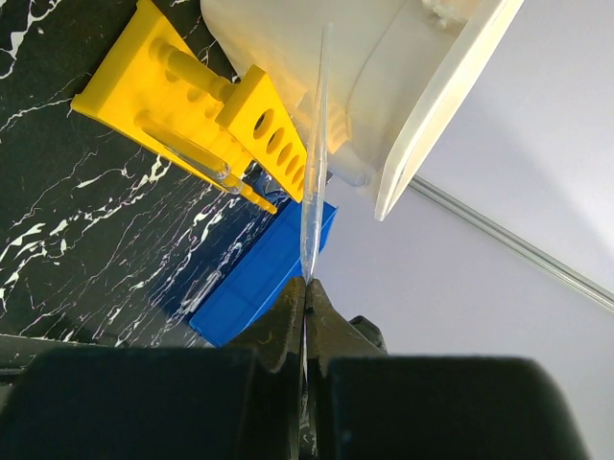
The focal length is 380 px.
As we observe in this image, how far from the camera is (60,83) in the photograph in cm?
20.5

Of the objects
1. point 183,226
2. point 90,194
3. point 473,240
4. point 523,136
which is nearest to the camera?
point 90,194

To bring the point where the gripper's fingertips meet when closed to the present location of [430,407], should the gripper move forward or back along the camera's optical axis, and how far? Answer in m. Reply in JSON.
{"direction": "back", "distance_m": 0.114}

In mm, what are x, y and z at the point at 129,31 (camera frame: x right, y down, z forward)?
(-104, -119, 217)

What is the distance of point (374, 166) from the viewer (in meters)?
0.27

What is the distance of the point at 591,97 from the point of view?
57.5 centimetres

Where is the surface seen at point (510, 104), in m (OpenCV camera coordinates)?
(0.369, -0.235, 0.675)

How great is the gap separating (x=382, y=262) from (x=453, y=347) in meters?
0.27

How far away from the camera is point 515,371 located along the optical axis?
33 mm

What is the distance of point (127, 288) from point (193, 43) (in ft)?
0.85

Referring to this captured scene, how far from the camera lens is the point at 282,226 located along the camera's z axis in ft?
2.32

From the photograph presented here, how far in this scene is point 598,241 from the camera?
791 millimetres

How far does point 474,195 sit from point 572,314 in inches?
15.00

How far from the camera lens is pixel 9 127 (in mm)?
195

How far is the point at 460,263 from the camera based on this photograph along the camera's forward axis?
962 mm

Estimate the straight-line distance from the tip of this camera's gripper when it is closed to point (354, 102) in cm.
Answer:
12.9

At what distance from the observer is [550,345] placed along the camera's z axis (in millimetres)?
897

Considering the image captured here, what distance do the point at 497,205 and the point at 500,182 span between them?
0.09 meters

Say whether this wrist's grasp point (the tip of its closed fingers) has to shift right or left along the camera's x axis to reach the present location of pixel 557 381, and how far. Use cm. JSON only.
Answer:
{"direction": "right", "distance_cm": 2.4}

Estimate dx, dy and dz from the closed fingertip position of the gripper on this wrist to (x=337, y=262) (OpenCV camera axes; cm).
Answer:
(7.6, 5.3, 80.8)

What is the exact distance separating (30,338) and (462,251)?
3.014 feet

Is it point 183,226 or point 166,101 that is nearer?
point 166,101

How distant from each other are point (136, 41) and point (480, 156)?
0.77m

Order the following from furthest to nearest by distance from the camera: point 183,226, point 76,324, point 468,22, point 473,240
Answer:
point 473,240, point 183,226, point 76,324, point 468,22

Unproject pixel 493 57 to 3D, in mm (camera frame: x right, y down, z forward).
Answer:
(313, -299, 625)

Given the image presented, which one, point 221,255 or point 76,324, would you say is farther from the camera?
point 221,255

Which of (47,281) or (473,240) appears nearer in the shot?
(47,281)
